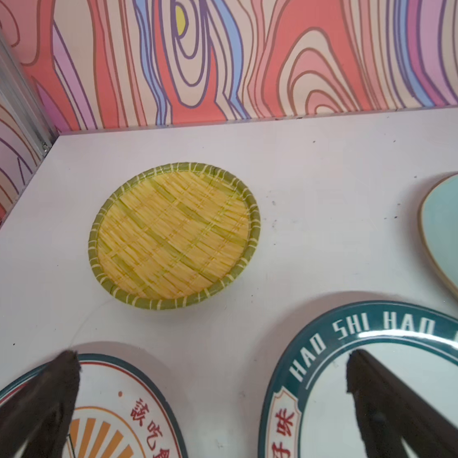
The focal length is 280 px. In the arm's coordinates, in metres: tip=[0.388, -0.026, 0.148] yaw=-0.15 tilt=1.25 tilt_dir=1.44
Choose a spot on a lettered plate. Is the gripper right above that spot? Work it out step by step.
Lettered plate: pixel (454, 389)
Going straight down, the gripper lands at: (226, 436)
Gap right in the image ≈ 0.164 m
Gap up in the image ≈ 0.024 m
Image right, in the arm's axes = (cos(yaw), sin(yaw)) = (cos(-0.15), sin(-0.15)) = (0.989, -0.149)
Image up, in the arm's axes = (-sin(yaw), cos(yaw)) = (0.149, 0.989)
Move = gap right · image right + gap up · image up = 0.164 · (0.989, -0.149) + 0.024 · (0.149, 0.989) = (0.166, -0.001) m
New position = tip + move = (0.388, -0.026) + (0.166, -0.001) = (0.554, -0.027) m
Length of the move = √(0.166² + (-0.001)²) = 0.166 m
Lined up (within 0.02 m)? 0.166 ≥ 0.02, so no
